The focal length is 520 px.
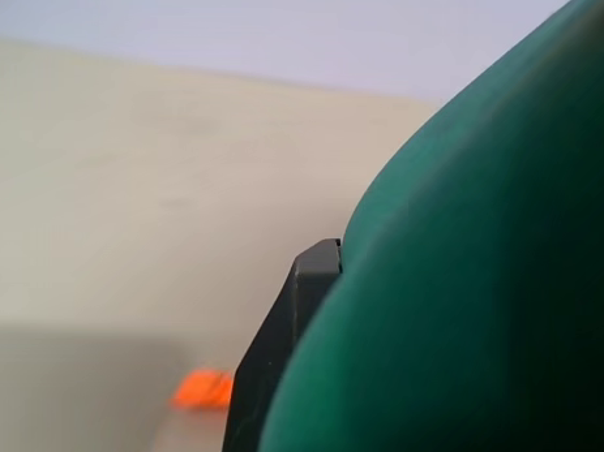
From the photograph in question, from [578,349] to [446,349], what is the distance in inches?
0.65

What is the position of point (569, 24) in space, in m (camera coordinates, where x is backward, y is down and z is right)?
(-0.066, -0.027, 0.036)

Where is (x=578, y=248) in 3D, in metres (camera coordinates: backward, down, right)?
(-0.064, 0.003, 0.035)

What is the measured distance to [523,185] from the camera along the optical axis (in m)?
0.066

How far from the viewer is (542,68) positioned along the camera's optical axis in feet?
0.215

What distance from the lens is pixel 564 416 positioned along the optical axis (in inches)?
2.58

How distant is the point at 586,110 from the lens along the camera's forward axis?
6.3 cm

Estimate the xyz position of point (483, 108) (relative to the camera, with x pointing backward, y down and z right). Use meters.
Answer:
(-0.072, -0.017, 0.026)

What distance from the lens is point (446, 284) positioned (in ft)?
0.233

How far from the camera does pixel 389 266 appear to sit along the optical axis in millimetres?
75

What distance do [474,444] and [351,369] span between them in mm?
19

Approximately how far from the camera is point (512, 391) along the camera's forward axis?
68 mm

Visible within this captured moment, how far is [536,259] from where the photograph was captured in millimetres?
66

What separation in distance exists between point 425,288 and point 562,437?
0.084 ft

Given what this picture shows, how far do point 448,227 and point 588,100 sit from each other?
24mm

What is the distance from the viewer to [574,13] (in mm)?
68

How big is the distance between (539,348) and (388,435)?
0.93 inches
